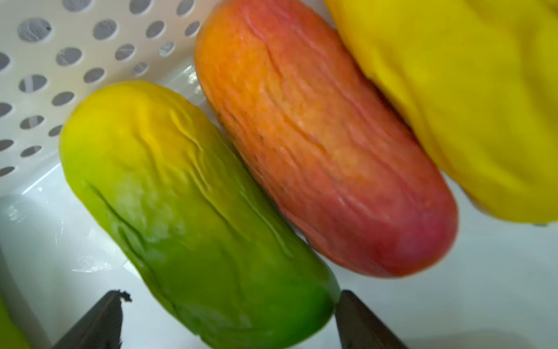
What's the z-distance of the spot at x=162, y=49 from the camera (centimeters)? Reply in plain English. The distance from the camera to the spot at x=162, y=49 is 11 centimeters.
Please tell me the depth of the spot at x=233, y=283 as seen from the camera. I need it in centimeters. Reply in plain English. Seen from the camera, the spot at x=233, y=283 lies at a depth of 9 centimeters.
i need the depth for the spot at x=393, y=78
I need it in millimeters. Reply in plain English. From the viewpoint of this photo, the spot at x=393, y=78 is 90 millimeters away.
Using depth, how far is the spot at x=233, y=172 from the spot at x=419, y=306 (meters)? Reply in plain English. The vector from the spot at x=233, y=172 to the spot at x=419, y=306 has a length of 0.11 meters.
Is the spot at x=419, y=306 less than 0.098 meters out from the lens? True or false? False
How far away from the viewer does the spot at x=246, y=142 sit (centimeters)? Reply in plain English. The spot at x=246, y=142 has a depth from the camera of 9 centimeters.
